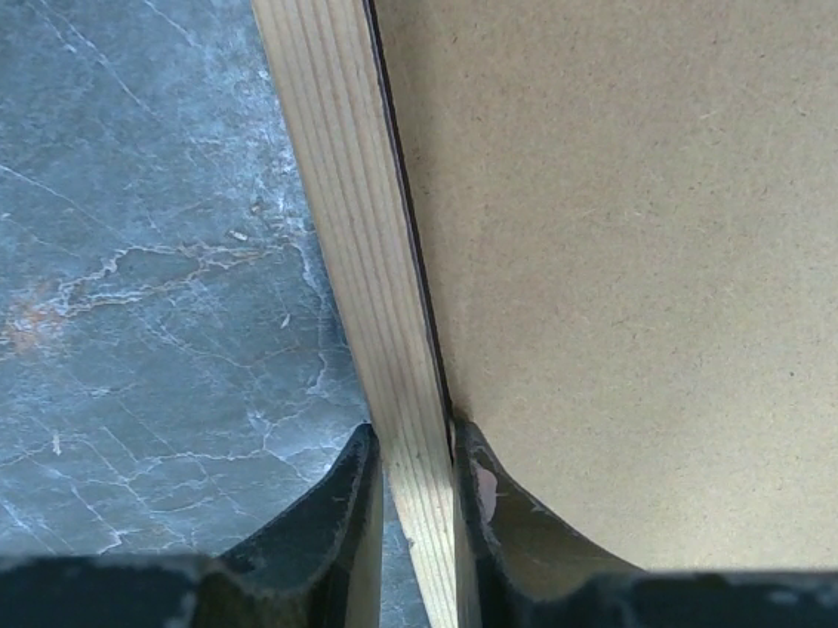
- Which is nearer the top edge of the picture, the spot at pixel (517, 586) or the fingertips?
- the fingertips
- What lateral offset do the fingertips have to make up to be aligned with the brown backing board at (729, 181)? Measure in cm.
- right: 6.0 cm
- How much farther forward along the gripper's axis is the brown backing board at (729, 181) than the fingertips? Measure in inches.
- about 0.9 in
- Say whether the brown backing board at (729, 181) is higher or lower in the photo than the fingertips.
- higher
